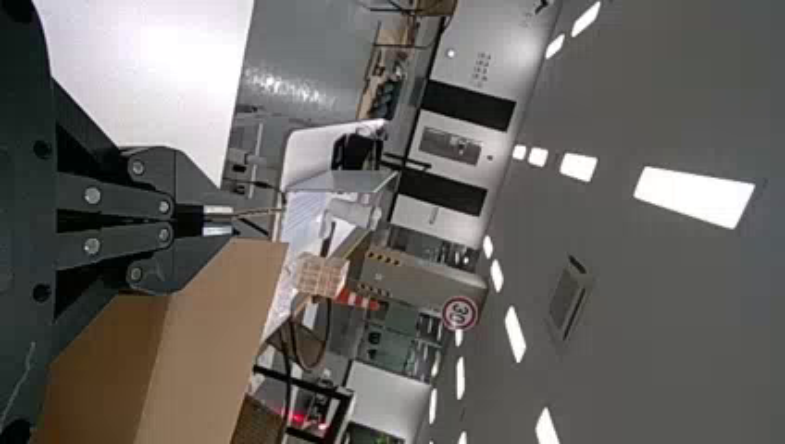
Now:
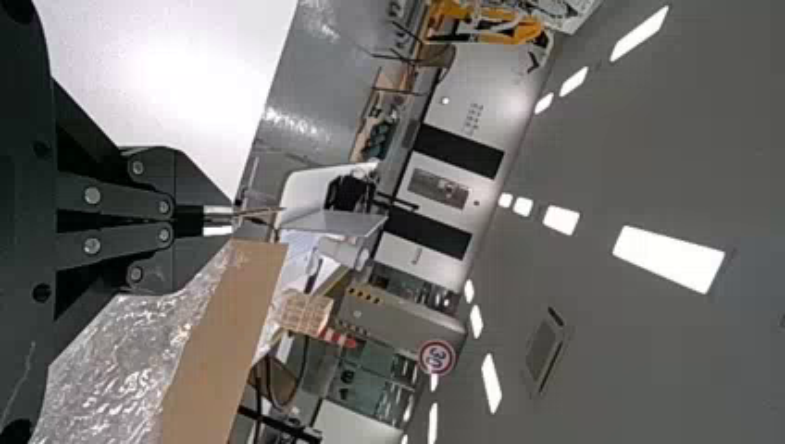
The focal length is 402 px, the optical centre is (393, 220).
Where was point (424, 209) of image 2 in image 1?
[437, 168]
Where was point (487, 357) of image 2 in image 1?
[510, 310]
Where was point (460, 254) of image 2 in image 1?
[476, 211]
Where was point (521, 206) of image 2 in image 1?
[535, 156]
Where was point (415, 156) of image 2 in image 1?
[424, 114]
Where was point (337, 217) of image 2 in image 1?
[346, 176]
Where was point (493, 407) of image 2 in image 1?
[518, 357]
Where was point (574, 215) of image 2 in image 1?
[592, 161]
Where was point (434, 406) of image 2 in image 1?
[460, 359]
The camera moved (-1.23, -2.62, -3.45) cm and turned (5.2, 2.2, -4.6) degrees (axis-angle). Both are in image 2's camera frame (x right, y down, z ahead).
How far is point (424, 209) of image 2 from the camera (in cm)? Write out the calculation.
In image 1: (437, 168)
Lens distortion: small
Corrected for the turn = (437, 168) rotated by (-5.2, -2.2, 4.6) degrees = (424, 208)
Shift in y = 208 - 209 = -1 px, too small to triangulate
Estimated depth: about 1098.3 cm
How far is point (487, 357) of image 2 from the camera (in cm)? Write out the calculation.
In image 1: (510, 310)
Lens distortion: small
Corrected for the turn = (510, 310) rotated by (-5.2, -2.2, 4.6) degrees = (487, 357)
Shift in x = 487 - 487 = 0 px, too small to triangulate
Estimated depth: about 617.8 cm
